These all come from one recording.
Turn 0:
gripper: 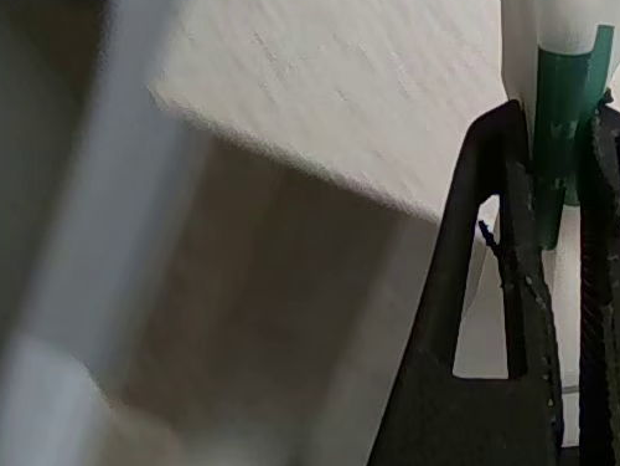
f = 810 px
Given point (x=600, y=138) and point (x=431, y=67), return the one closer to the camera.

Point (x=600, y=138).

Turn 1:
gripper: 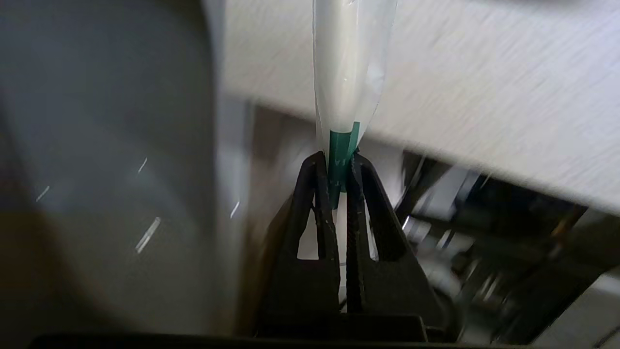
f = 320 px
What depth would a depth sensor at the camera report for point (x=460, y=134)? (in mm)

278 mm.

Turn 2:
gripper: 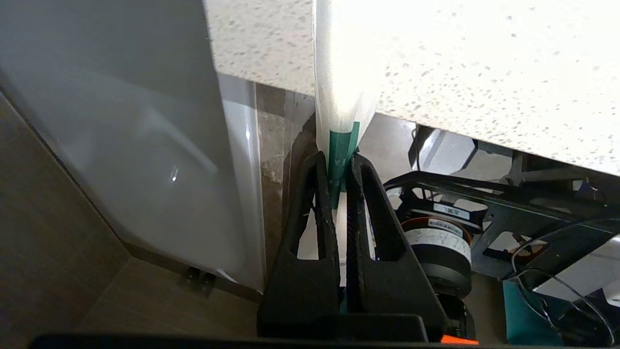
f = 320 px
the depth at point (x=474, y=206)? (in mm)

354 mm.

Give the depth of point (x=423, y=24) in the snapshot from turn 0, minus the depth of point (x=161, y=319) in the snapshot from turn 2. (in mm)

-824 mm.

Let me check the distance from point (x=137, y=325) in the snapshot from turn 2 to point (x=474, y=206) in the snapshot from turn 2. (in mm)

1167 mm.

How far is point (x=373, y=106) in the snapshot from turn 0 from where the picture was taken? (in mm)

302 mm.

